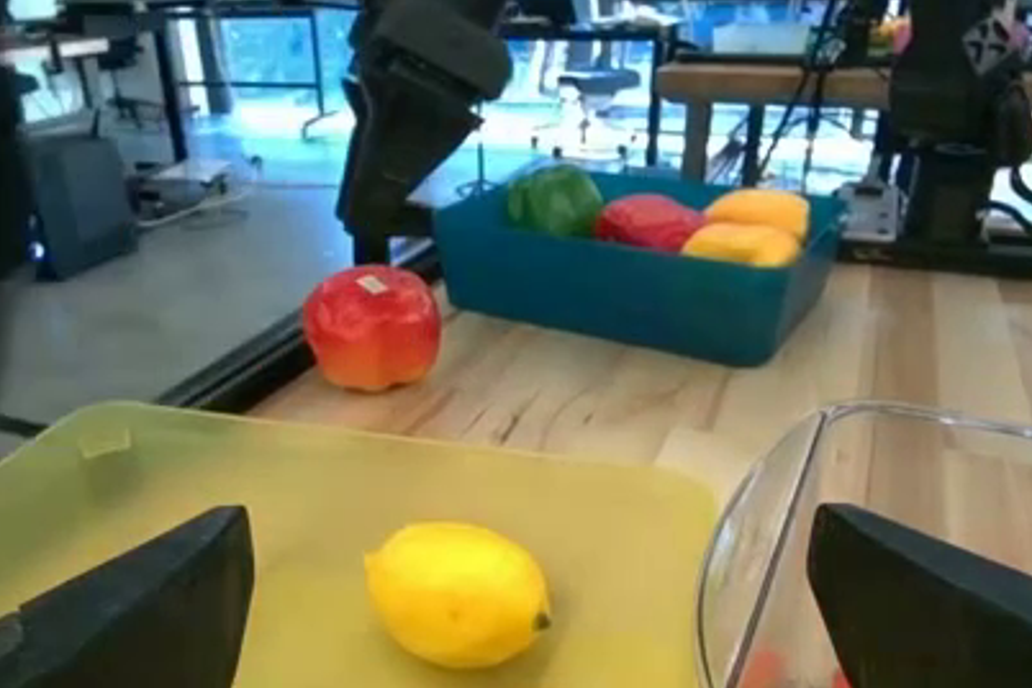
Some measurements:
<question>Width of the lemon located at x=455, y=578 greater than 0.12 m? Return a boolean.</question>
<answer>false</answer>
<question>Let me know the depth of the green pepper located at x=558, y=201.</question>
<answer>0.61 m</answer>
<question>Estimate the camera's range to the lemon located at x=455, y=578.</question>
<answer>0.28 m</answer>
<question>How far is the lemon located at x=455, y=578 away from the green pepper located at x=558, y=201?</question>
<answer>0.40 m</answer>
